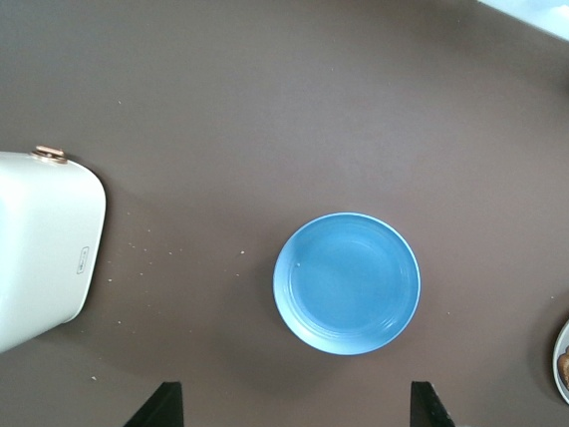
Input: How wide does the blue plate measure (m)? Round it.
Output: Around 0.20 m, I'd say.
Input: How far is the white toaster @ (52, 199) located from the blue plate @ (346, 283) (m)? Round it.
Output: Around 0.37 m.
